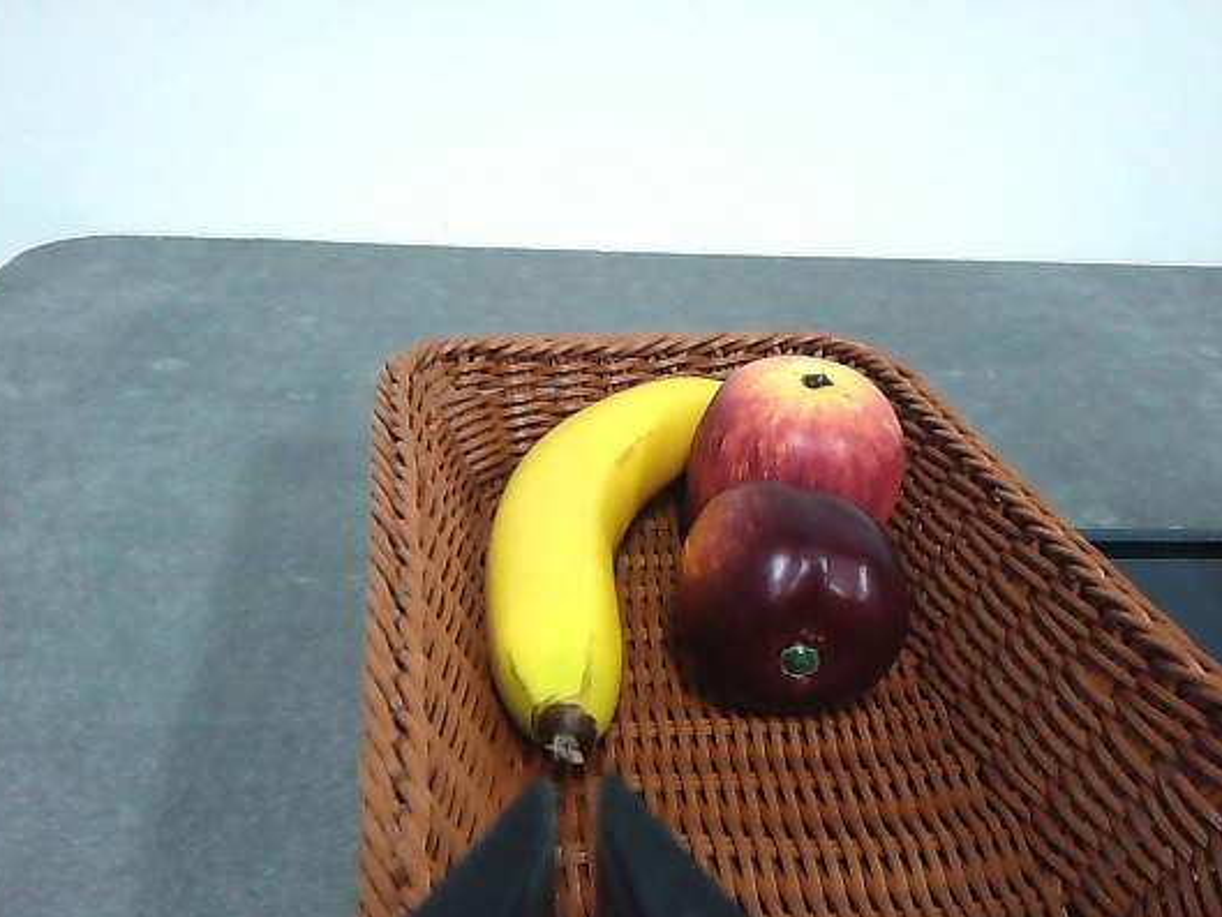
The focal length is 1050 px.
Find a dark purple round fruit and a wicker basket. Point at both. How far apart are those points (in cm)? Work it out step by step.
Dark purple round fruit: at (793, 590), depth ≈ 27.4 cm
Wicker basket: at (1029, 848), depth ≈ 26.4 cm
Difference across the image ≈ 8.6 cm
Depth difference = 27.4 - 26.4 = 1.0 cm
Distance = √(difference across the image² + depth difference²) = √(8.6² + 1.0²) = 8.7 cm
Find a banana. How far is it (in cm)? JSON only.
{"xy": [576, 490], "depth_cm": 32.1}
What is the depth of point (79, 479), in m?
0.42
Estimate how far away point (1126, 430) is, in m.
0.51
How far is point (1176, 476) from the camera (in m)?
0.47
